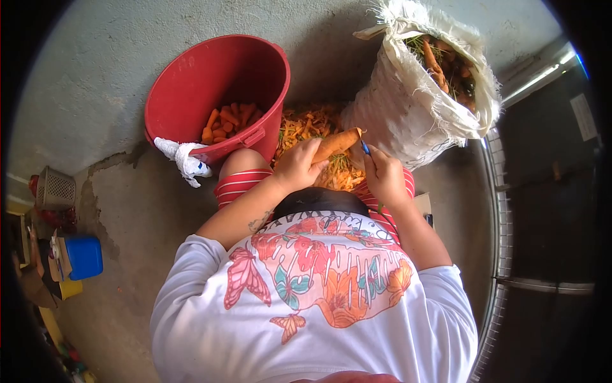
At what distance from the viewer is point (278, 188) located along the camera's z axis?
394 millimetres

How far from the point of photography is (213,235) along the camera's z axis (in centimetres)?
34.5

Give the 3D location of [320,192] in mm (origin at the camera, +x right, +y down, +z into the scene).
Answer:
(28, 1, 425)

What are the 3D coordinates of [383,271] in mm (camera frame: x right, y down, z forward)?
(103, 107, 237)

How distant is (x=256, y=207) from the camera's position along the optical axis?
1.229ft

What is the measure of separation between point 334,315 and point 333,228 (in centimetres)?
16.0

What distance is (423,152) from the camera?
0.60 metres

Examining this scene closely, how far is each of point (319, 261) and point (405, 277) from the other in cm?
12.7

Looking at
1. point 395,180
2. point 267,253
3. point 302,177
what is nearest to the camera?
point 267,253

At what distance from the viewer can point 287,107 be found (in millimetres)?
965

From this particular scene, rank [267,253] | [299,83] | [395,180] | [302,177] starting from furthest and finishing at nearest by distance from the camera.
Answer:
1. [299,83]
2. [302,177]
3. [395,180]
4. [267,253]

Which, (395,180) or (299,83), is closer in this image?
(395,180)

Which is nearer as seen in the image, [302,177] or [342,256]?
[342,256]

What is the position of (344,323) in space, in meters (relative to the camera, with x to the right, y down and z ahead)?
(0.043, 0.153, 0.190)

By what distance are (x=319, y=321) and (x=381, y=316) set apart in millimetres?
74

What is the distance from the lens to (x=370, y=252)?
25.6cm

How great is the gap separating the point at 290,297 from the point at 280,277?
0.03 m

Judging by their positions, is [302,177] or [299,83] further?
[299,83]

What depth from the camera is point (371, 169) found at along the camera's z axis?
36.1 cm

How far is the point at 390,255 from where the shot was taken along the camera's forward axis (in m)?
0.25

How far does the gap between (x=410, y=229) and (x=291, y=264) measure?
24.5 centimetres

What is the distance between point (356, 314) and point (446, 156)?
1.32 meters

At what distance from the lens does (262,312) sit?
19.4 centimetres
